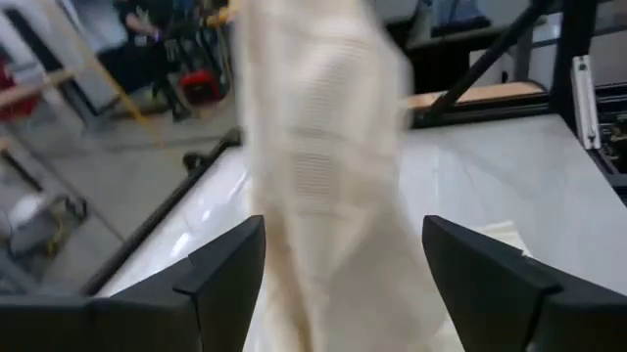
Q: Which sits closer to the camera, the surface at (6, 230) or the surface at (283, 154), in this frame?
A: It looks like the surface at (283, 154) is nearer.
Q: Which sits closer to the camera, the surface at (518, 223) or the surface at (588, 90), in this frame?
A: It looks like the surface at (518, 223) is nearer.
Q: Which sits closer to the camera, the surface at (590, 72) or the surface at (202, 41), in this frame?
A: It looks like the surface at (590, 72) is nearer.
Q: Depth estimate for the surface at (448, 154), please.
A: Around 0.581 m.
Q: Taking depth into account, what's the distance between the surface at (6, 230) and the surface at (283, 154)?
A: Roughly 3.493 m in a straight line.
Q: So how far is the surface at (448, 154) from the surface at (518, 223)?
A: It's about 0.198 m.
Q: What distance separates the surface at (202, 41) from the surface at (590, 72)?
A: I'd say 4.903 m.
